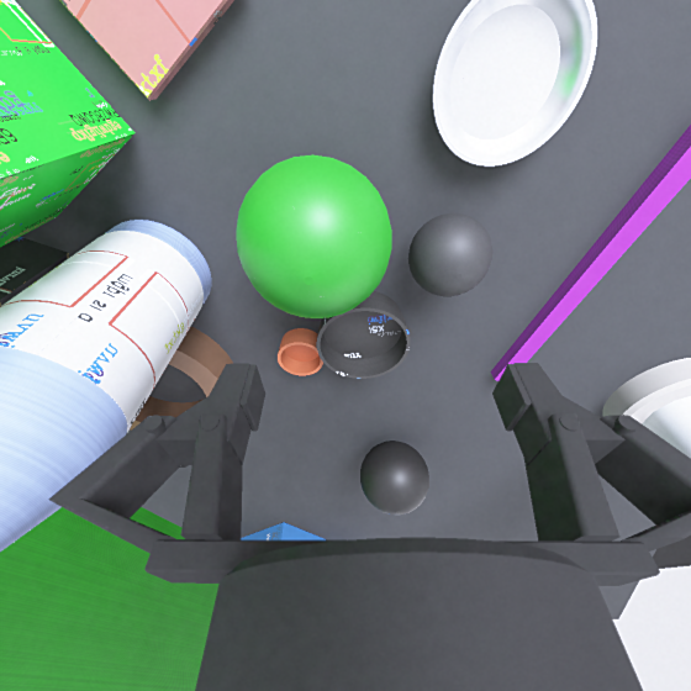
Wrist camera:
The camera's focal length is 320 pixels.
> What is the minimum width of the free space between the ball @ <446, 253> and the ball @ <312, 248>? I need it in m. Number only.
0.014
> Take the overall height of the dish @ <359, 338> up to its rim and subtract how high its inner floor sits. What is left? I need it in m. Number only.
0.016
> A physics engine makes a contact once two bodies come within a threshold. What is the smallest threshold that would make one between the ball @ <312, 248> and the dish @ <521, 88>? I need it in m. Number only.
0.035
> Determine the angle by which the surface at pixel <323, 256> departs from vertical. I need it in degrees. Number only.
69
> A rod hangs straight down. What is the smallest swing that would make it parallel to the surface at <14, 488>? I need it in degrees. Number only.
26
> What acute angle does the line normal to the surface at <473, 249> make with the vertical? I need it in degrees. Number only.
37
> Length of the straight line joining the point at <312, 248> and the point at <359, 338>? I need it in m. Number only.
0.110
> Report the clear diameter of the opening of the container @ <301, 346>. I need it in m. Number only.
0.026
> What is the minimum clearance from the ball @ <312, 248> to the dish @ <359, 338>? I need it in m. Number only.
0.015
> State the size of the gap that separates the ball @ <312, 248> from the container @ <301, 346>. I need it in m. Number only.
0.045
